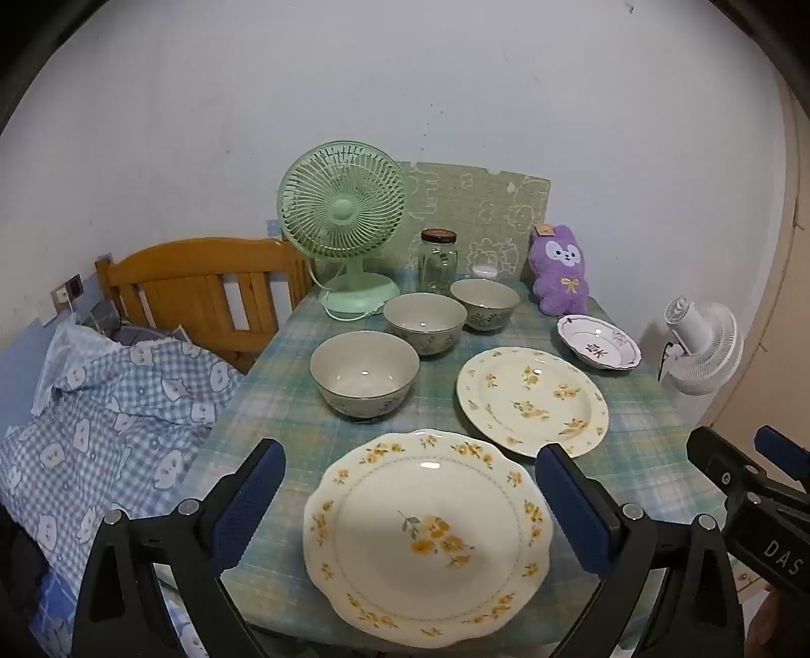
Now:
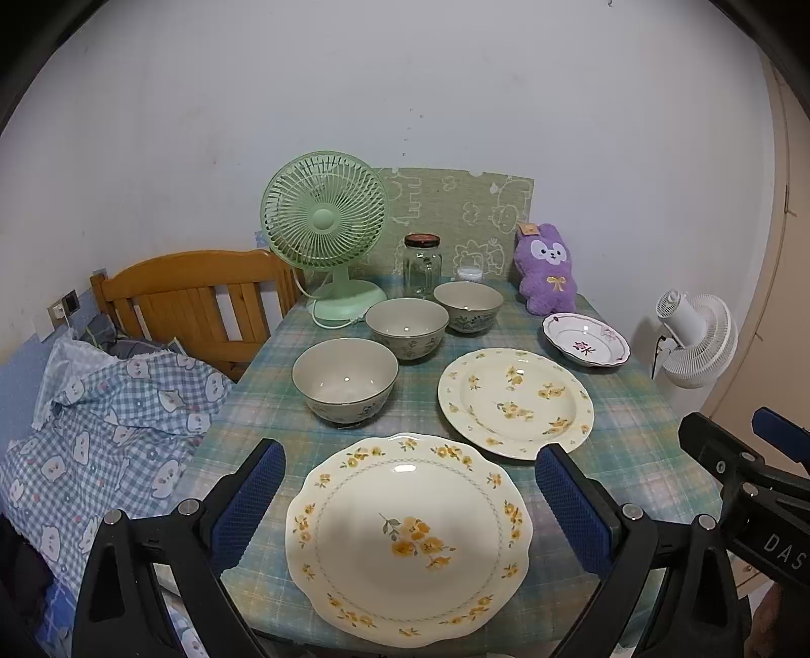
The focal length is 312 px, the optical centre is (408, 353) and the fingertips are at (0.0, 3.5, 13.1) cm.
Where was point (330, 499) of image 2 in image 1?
[348, 496]
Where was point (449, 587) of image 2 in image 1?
[469, 586]
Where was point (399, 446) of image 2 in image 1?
[419, 442]
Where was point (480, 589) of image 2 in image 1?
[500, 588]
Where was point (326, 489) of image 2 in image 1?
[344, 485]
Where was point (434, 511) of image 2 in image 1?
[454, 509]
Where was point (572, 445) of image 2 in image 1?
[589, 446]
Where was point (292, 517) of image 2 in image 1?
[310, 514]
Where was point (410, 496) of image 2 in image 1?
[430, 493]
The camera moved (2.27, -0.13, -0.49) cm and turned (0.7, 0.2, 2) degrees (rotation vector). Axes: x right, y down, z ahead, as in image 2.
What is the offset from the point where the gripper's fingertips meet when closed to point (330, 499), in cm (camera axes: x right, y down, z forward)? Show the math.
In image 1: (348, 496)
Lens distortion: too large to triangulate
Depth by eye ≈ 26.7 cm
Right of the camera ≈ -7.5 cm
Down from the camera ≈ 14.0 cm
From the fingertips = (right, down, depth) - fingertips = (-7.5, 14.0, 26.7) - (0.0, 3.5, 13.1) = (-7.5, 10.5, 13.6) cm
Between the fingers? no
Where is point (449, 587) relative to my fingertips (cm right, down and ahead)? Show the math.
In image 1: (469, 586)
Lens distortion: too large to triangulate
Depth by eye ≈ 20.2 cm
Right of the camera ≈ 3.4 cm
Down from the camera ≈ 19.4 cm
From the fingertips = (right, down, depth) - fingertips = (3.4, 19.4, 20.2) - (0.0, 3.5, 13.1) = (3.4, 15.9, 7.1) cm
Between the fingers? no
